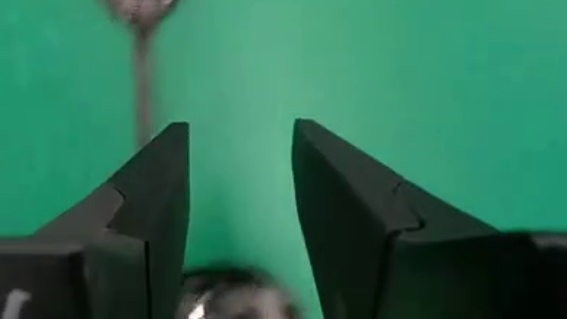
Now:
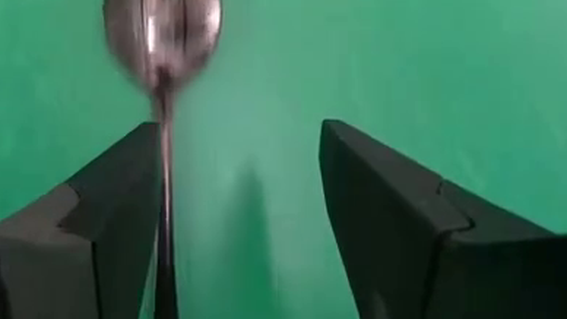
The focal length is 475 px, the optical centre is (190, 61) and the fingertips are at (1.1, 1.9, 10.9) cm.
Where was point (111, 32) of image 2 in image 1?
out of view
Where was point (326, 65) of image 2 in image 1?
[272, 7]
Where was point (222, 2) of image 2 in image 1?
out of view
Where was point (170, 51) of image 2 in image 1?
out of view
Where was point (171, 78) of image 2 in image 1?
[144, 18]
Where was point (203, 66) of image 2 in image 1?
[170, 8]
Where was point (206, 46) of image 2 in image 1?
out of view
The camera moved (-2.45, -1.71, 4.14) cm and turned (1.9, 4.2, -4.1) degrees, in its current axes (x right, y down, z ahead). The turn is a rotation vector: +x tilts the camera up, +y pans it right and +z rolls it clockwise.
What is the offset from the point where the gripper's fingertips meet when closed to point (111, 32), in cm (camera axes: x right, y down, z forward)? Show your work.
Same point in image 1: out of view, so can't triangulate
Estimated depth ≈ 14.5 cm
Right of the camera = (x − centre x) × depth ÷ focal length = (111 − 190) × 14.5 ÷ 475 = -2.4 cm
Down from the camera = (y − centre y) × depth ÷ focal length = (32 − 61) × 14.5 ÷ 475 = -0.9 cm
From the fingertips = (right, down, depth) − fingertips = (-2.4, -0.9, 14.5) − (1.1, 1.9, 10.9) = (-3.5, -2.8, 3.6) cm
Between the fingers? no
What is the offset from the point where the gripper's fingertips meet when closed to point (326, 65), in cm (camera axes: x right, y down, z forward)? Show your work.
Same point in image 1: (272, 7)
Lens distortion: small
Corrected for the turn = (272, 7) rotated by (-1.9, -4.2, 4.1) degrees = (239, 28)
Disparity in x = 239 − 326 = -87 px
Pixels from centre = 239 − 190 = 49 px
Depth = (focal length × move right − pixels from centre × move ahead) ÷ disparity = (475 × (-2.45) − 49 × 4.14) ÷ (-87) = (-1163.75 − 202.86) ÷ (-87) = -1366.61 ÷ (-87) = 15.7 cm
Right of the camera = (x − centre x) × depth ÷ focal length = (326 − 190) × 15.7 ÷ 475 = 4.5 cm
Down from the camera = (y − centre y) × depth ÷ focal length = (65 − 61) × 15.7 ÷ 475 = 0.1 cm
From the fingertips = (right, down, depth) − fingertips = (4.5, 0.1, 15.7) − (1.1, 1.9, 10.9) = (3.4, -1.8, 4.8) cm
Between the fingers? no
